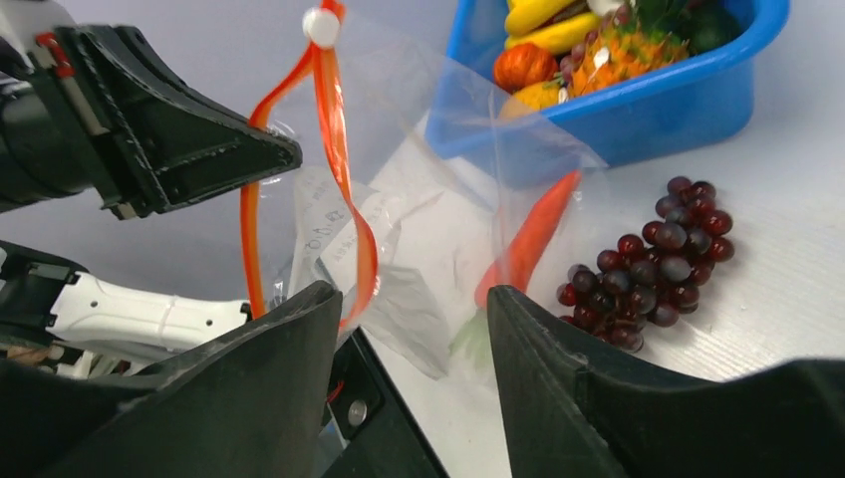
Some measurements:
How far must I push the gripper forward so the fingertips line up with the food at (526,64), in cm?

Estimated 40.0 cm.

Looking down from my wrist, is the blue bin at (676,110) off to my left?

no

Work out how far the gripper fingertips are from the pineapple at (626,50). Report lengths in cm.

roughly 32.3 cm

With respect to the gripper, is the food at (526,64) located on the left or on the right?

right

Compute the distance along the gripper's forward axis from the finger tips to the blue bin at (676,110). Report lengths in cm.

Something like 21.7 cm.

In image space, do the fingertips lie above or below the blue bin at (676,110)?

The fingertips appear below the blue bin at (676,110) in the photo.

